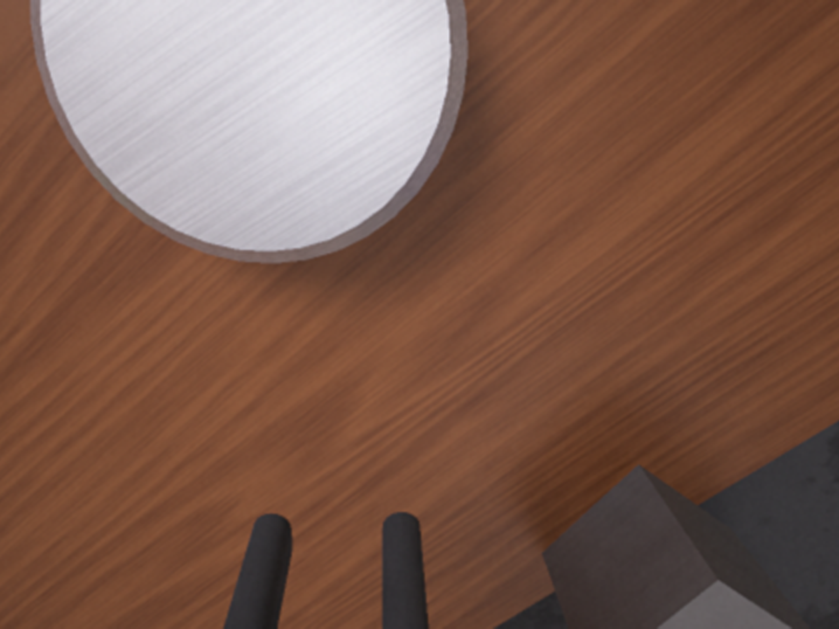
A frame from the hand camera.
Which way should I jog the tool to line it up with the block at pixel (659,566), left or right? My answer: right.
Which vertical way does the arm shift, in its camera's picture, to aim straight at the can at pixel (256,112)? Up, toward the can at pixel (256,112).
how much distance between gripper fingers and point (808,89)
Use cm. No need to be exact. That's about 16 cm.
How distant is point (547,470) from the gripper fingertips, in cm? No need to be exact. The gap is 10 cm.
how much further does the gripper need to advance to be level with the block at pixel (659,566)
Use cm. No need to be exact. The block at pixel (659,566): 3 cm.
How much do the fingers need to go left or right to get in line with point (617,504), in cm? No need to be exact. For point (617,504): 9 cm right.
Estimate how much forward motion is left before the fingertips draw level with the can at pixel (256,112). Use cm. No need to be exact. It's 3 cm.
